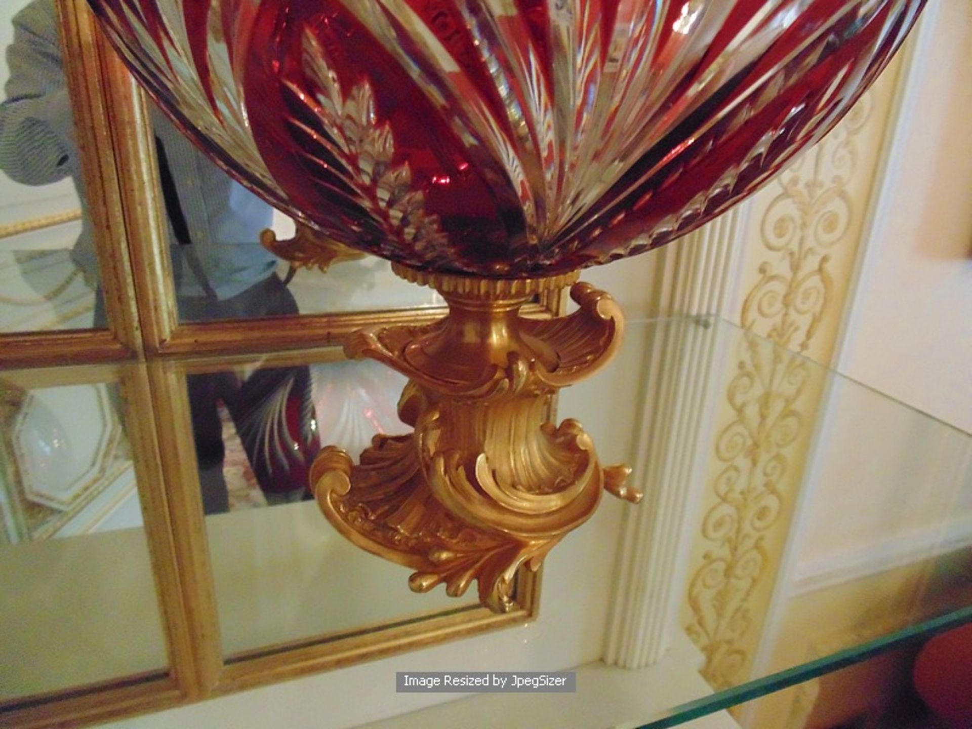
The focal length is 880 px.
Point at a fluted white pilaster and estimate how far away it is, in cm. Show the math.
Location: (670, 442)
Edge pixels: (635, 664), (709, 225)
Span in pixels = √((709 − 635)² + (664 − 225)²) = 445 px
Actual span ≈ 42.0 cm
Distance = focal length × actual span ÷ span in pixels = 880 × 42.0 ÷ 445 = 83.1 cm
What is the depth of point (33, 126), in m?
0.646
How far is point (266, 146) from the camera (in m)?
0.455
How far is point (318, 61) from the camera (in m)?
0.425
